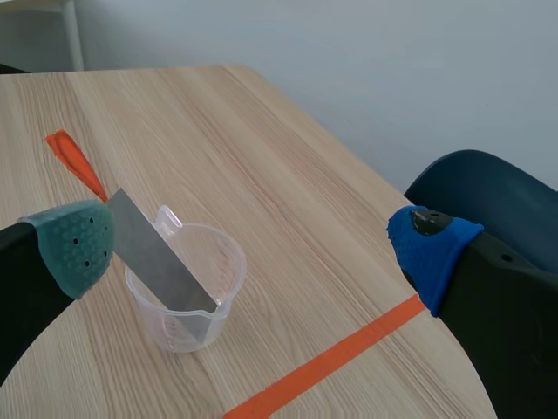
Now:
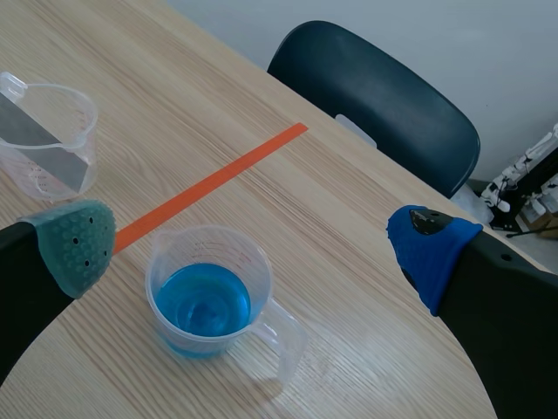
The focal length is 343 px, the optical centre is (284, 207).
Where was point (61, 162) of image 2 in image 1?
[197, 326]
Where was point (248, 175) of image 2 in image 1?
[391, 345]
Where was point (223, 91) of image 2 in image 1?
[364, 222]
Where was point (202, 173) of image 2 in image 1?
[337, 333]
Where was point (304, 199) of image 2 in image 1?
[462, 394]
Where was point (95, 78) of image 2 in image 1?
[238, 196]
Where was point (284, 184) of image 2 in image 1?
[435, 365]
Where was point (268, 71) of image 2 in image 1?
[406, 194]
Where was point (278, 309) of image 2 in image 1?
out of view
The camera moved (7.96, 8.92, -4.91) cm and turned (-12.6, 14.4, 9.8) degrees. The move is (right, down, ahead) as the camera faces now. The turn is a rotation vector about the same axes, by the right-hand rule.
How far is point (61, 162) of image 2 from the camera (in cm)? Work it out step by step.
Same point in image 1: (197, 326)
Lens distortion: small
Without the rotation = (197, 326) rotated by (12.6, -14.4, -9.8) degrees = (122, 274)
Shift in y = 274 - 162 = 112 px
Pixels from centre = 274 - 207 = 67 px
Depth = (focal length · move down - pixels from centre · move ahead) / shift = (343 · 8.92 - 67 · (-4.91)) / 112 = (3059.56 - (-328.97)) / 112 = 3388.53 / 112 = 30.3 cm
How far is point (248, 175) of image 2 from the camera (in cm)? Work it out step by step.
Same point in image 1: (391, 345)
Lens distortion: small
Without the rotation = (391, 345) rotated by (12.6, -14.4, -9.8) degrees = (312, 248)
Shift in y = 248 - 175 = 73 px
Pixels from centre = 248 - 207 = 41 px
Depth = (focal length · move down - pixels from centre · move ahead) / shift = (343 · 8.92 - 41 · (-4.91)) / 73 = (3059.56 - (-201.31)) / 73 = 3260.87 / 73 = 44.7 cm
